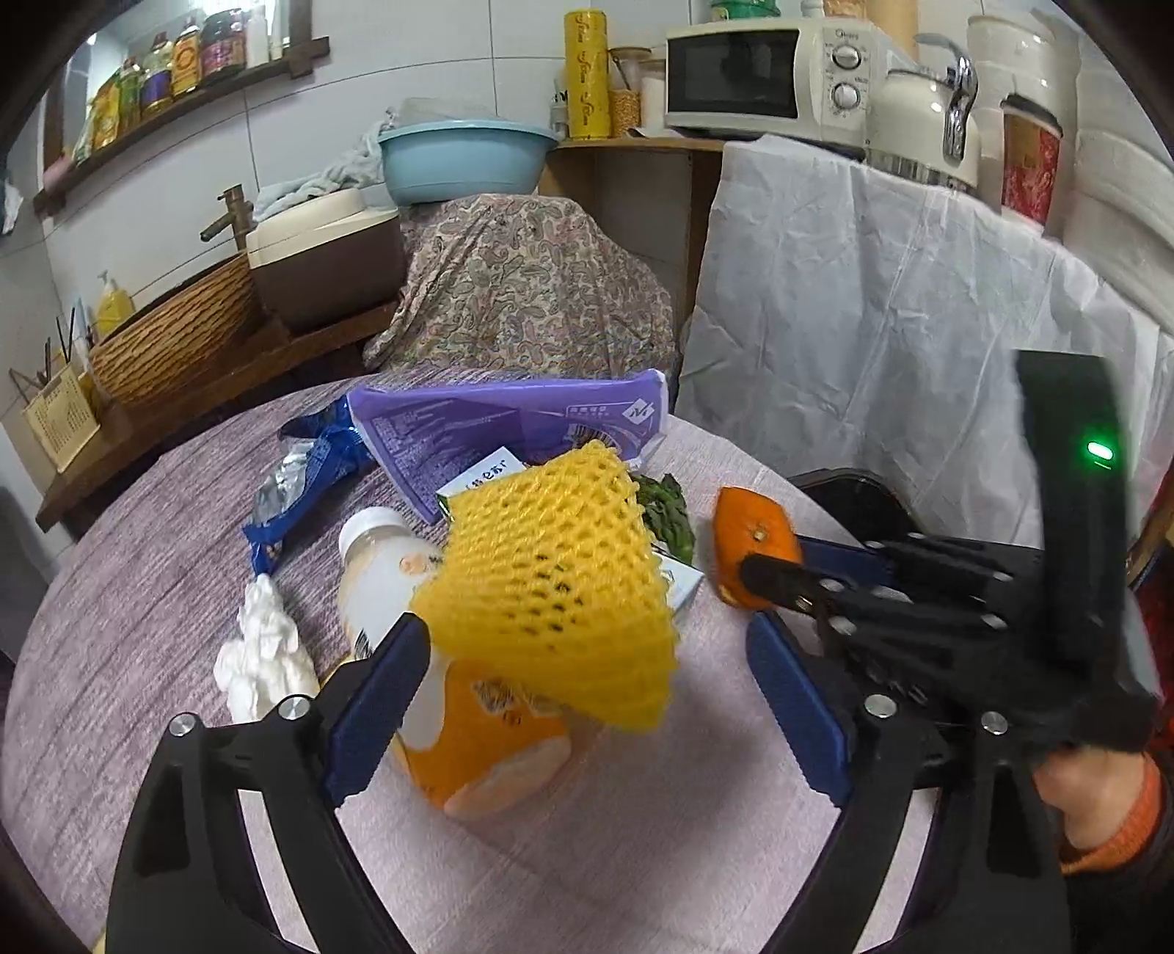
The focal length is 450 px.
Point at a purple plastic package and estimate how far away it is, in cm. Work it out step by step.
Location: (425, 435)
Endpoints: (374, 456), (662, 439)
Size in pixels = √((662 − 374)² + (456 − 439)²) = 289 px
Actual size ≈ 14.8 cm
Distance from the camera = focal length × actual size / size in pixels = 450 × 14.8 / 289 = 23.0 cm
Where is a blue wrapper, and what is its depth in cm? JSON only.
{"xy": [323, 448], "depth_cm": 24.7}
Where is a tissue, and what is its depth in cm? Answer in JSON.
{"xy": [263, 667], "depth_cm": 14.9}
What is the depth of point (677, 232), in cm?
90.0
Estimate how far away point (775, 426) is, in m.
0.649
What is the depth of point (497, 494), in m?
0.168
